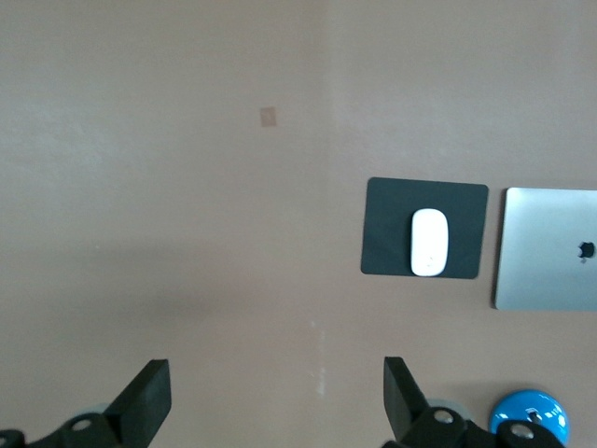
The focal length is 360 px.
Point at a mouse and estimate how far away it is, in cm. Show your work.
Location: (430, 223)
Edges: (429, 208), (429, 275)
Apparent span = 275 − 208 = 67 px
Real span ≈ 11.2 cm
Distance from the camera = focal length × real span / apparent span = 360 × 11.2 / 67 = 60.2 cm
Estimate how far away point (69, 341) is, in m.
0.60
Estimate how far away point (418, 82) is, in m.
0.57
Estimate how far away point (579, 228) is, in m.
0.62
